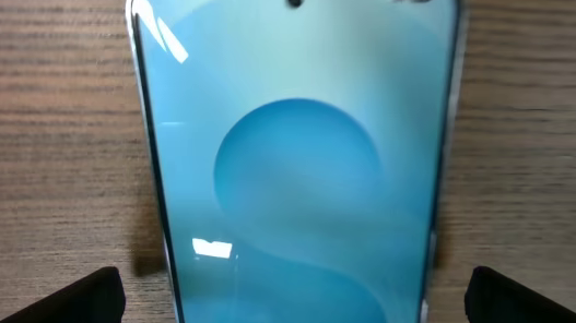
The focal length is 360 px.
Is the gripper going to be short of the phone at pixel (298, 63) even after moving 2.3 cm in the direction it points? no
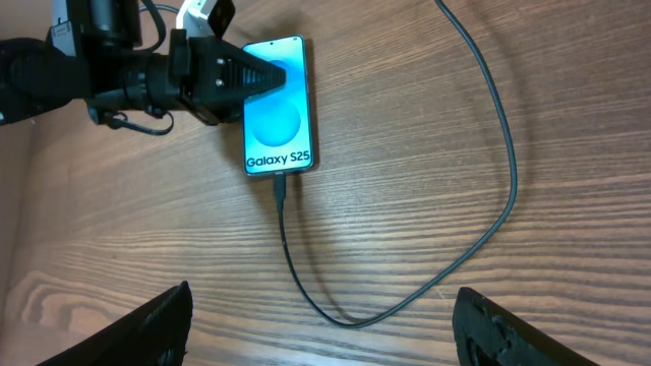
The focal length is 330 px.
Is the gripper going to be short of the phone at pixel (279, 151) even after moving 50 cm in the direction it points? no
